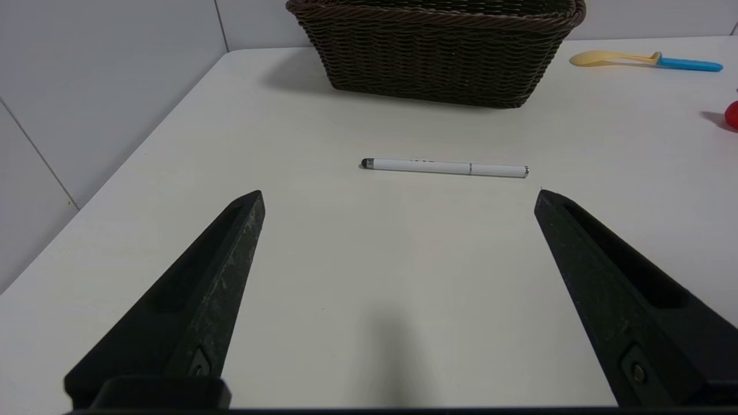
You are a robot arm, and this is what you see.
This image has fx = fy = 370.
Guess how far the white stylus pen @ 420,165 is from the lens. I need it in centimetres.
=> 34.2 centimetres
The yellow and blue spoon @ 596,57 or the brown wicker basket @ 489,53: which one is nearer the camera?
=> The brown wicker basket
